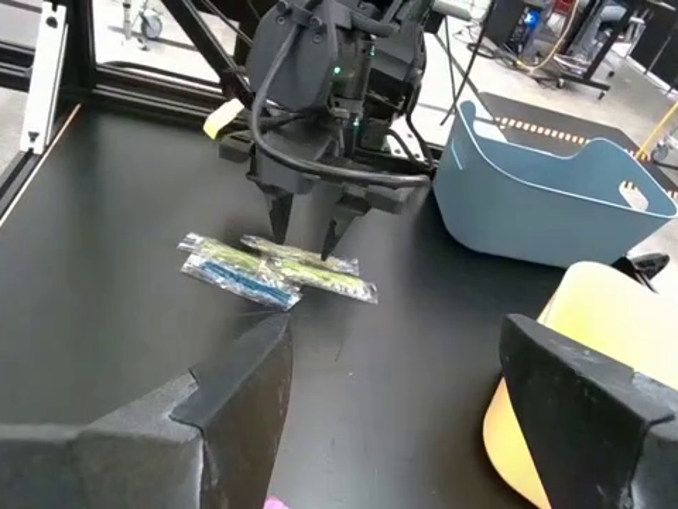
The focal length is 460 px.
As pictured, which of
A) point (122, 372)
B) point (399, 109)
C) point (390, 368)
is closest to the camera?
point (122, 372)

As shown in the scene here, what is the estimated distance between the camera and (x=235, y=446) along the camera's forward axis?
0.069 metres

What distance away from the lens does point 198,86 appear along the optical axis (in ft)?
2.057

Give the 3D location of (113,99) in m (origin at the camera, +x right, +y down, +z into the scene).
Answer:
(-0.270, -0.185, 0.558)

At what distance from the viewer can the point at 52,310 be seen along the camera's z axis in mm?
352

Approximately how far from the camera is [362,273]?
0.479 m

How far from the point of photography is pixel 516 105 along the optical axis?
3.399 metres

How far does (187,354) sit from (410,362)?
190 mm

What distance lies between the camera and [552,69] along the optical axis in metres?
4.113

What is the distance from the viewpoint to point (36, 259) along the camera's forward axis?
0.380m

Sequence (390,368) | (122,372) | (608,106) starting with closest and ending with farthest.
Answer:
(122,372), (390,368), (608,106)

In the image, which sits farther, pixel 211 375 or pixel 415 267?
pixel 415 267

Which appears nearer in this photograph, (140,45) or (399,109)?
(399,109)

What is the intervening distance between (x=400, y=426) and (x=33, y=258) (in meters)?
0.327

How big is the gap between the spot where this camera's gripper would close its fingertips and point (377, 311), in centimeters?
34.1

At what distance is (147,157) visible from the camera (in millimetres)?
517

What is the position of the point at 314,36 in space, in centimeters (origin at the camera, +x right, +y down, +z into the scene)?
(-1.6, -14.2, 29.9)

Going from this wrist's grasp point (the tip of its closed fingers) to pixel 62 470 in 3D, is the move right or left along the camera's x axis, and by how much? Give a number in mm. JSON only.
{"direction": "left", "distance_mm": 36}

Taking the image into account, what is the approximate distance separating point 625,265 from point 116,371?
63.0 cm

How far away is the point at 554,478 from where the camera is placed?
0.081 meters

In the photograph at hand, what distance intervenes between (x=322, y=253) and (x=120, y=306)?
0.189 m

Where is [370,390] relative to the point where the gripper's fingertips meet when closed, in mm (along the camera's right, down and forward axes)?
(13, 94, 270)

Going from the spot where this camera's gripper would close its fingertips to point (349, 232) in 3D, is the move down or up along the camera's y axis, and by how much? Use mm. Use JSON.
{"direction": "up", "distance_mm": 44}

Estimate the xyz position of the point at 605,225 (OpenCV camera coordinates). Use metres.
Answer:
(0.309, -0.033, 0.522)

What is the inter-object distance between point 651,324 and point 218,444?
1.454 ft

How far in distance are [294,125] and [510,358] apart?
29.9 cm

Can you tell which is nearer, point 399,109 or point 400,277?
point 400,277
